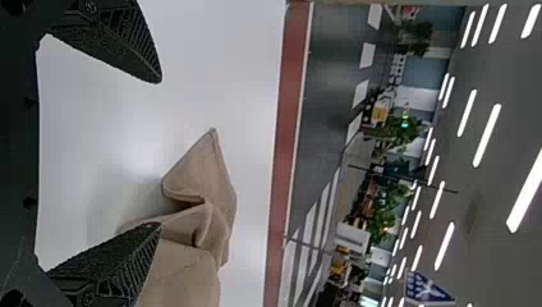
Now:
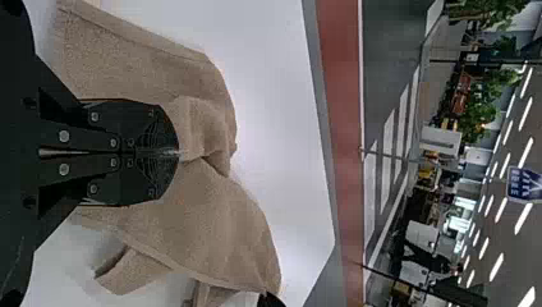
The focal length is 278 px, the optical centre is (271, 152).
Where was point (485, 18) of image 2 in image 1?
[388, 141]
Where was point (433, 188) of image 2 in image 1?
[343, 285]
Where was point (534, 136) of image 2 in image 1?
[424, 243]
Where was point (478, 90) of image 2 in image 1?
[382, 197]
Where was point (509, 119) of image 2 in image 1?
[404, 226]
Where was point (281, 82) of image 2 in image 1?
[252, 161]
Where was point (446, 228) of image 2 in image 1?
out of view
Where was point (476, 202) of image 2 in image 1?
[378, 303]
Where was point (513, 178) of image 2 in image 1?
[409, 280]
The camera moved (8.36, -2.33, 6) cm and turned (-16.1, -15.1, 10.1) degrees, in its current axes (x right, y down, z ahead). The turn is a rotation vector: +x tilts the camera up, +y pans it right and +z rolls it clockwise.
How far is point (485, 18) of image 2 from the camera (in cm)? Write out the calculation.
Match in image 1: (388, 141)
Lens distortion: small
Without the rotation = (388, 141) rotated by (16.1, 15.1, -10.1) degrees = (488, 16)
Parallax in x = 488 - 485 = 3 px, too small to triangulate
Depth by eye ≈ 695.8 cm
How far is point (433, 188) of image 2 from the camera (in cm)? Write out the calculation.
Match in image 1: (343, 285)
Lens distortion: small
Without the rotation = (343, 285) rotated by (16.1, 15.1, -10.1) degrees = (436, 187)
Parallax in x = 436 - 433 = 3 px, too small to triangulate
Depth by eye ≈ 795.3 cm
